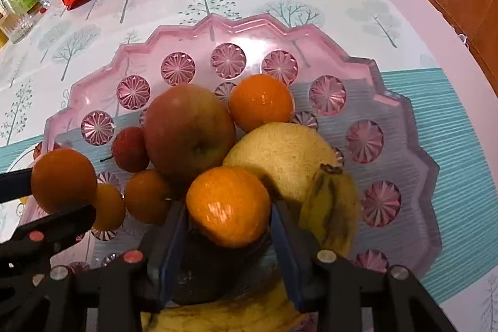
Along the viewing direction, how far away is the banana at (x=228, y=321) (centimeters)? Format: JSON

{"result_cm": 10.4}

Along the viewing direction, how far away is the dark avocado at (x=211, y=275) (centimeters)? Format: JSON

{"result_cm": 12.4}

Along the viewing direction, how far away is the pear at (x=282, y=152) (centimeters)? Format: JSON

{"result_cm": 13.2}

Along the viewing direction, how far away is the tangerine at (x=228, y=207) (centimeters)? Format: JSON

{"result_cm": 10.7}

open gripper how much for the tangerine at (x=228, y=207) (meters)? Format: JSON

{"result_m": 0.036}

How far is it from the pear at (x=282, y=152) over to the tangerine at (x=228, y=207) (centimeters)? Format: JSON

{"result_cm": 4.4}

